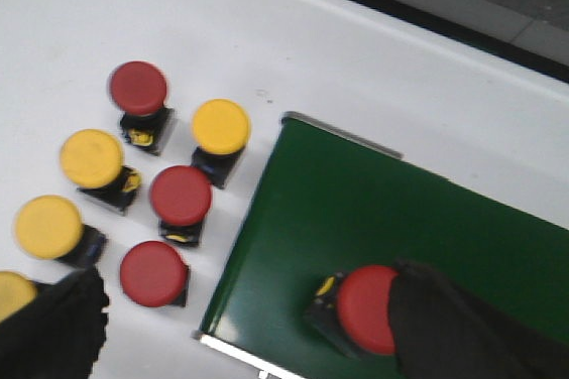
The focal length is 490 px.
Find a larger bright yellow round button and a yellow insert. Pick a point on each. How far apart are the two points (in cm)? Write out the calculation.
Larger bright yellow round button: pixel (220, 122), depth ≈ 31.3 cm
Yellow insert: pixel (92, 152), depth ≈ 30.0 cm
Difference across the image ≈ 7.9 cm
Depth difference = 31.3 − 30.0 = 1.3 cm
Distance = √(difference across the image² + depth difference²) = √(7.9² + 1.3²) = 8.0 cm
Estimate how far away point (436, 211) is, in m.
0.314
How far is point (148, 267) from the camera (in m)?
0.283
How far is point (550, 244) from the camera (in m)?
0.313
